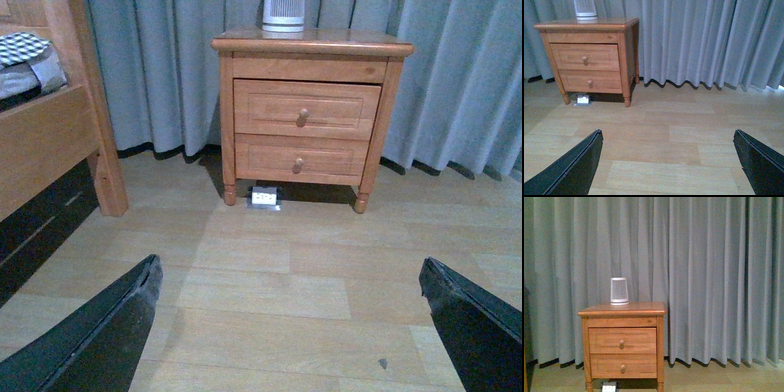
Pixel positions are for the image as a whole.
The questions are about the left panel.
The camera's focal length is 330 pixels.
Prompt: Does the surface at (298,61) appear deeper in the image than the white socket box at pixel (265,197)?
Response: no

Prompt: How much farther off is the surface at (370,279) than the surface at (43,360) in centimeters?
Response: about 73.5cm

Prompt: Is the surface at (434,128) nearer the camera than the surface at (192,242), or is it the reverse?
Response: the surface at (192,242)

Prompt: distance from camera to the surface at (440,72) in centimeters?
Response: about 100.1cm

